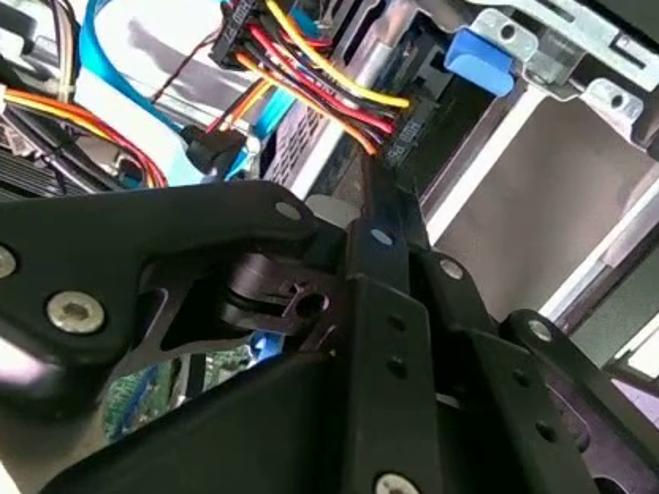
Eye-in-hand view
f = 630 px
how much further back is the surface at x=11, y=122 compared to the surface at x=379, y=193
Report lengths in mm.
85mm
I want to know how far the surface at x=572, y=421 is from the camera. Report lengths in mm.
109mm
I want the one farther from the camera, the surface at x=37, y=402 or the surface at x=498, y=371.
the surface at x=498, y=371
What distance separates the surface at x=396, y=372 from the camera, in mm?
85mm
